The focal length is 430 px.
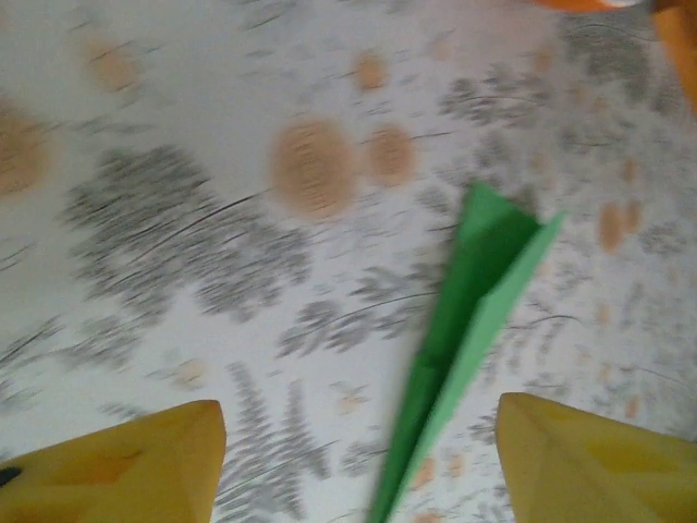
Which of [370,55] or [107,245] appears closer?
[107,245]

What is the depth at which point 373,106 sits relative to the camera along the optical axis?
19.2 centimetres

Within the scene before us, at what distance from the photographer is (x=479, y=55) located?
231 mm

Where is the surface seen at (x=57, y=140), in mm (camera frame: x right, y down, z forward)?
(-89, -37, 126)

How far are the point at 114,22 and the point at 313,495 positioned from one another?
194 mm

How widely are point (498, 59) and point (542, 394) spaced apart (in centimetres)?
21.5

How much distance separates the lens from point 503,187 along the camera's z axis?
249 millimetres

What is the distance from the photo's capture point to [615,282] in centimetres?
33.7

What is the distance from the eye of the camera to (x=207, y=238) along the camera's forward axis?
153mm

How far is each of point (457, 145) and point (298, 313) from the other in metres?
0.124

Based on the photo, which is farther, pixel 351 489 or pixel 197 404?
pixel 351 489

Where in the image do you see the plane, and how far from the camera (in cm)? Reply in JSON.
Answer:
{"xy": [471, 311], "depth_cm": 22.8}

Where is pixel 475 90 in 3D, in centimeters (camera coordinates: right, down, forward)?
(6.7, -9.3, 23.0)

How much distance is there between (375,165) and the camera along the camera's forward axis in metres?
0.195

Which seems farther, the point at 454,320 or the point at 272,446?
the point at 454,320

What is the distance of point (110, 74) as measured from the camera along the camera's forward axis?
0.133 m

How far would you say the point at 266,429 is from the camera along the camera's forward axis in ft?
0.559

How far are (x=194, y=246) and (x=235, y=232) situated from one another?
16 millimetres
